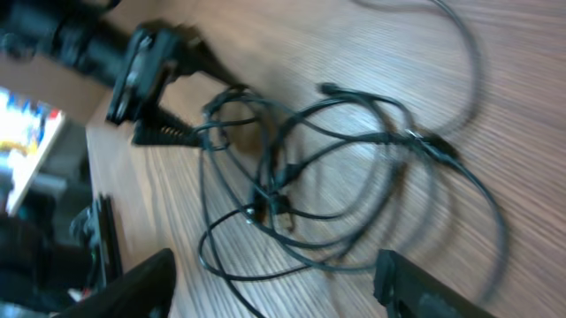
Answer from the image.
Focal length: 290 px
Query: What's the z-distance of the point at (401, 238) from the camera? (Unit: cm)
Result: Approximately 18.5 centimeters.
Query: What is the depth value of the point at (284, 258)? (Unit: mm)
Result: 237 millimeters or so.
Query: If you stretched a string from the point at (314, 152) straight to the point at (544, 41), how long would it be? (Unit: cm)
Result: Somewhere around 16.5 centimeters.
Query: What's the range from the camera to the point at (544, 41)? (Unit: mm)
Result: 169 millimeters, roughly.
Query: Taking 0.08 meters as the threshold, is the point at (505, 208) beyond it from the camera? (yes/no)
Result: yes
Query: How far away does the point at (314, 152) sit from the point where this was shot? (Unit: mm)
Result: I'd say 252 millimeters.
